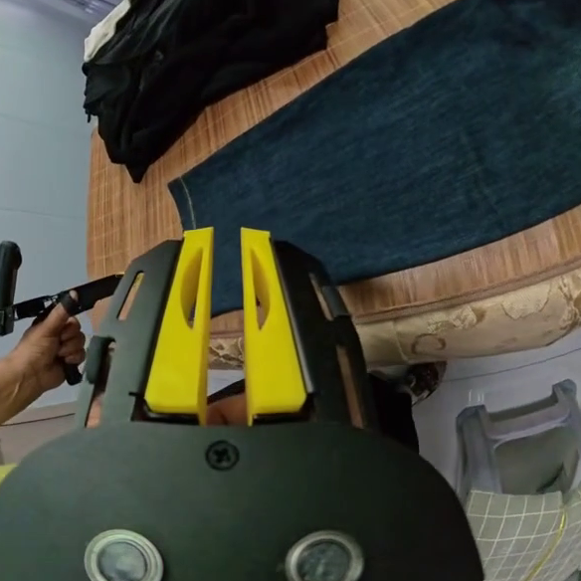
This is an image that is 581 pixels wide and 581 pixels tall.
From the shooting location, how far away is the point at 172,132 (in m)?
0.401

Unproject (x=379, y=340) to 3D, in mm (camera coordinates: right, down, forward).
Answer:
(93, 53, 286)

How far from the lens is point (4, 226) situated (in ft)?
1.896

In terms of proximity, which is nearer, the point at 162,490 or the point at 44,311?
the point at 162,490

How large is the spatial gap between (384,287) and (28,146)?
4.041 feet

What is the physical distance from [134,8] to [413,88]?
0.666m

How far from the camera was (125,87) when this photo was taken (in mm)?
415

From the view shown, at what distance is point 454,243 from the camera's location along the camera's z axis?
0.767 ft

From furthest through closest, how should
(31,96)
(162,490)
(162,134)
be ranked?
1. (31,96)
2. (162,134)
3. (162,490)

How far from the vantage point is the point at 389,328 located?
276 mm

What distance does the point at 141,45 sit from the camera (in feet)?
1.185

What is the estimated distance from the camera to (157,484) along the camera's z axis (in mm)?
42

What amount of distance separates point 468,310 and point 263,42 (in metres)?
0.395

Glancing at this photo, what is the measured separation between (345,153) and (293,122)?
8.0cm

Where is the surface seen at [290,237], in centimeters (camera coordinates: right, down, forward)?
(0.1, -6.1, 31.5)

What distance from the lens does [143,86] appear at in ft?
1.121

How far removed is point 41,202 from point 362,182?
1.078m

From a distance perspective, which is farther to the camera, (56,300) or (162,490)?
(56,300)

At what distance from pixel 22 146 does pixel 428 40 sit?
1.242 meters

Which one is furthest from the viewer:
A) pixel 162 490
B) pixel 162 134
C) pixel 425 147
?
pixel 162 134

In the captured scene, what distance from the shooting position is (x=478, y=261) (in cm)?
22.9

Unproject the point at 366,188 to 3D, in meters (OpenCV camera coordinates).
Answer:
(0.082, -0.102, 0.272)

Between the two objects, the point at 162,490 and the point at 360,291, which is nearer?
the point at 162,490
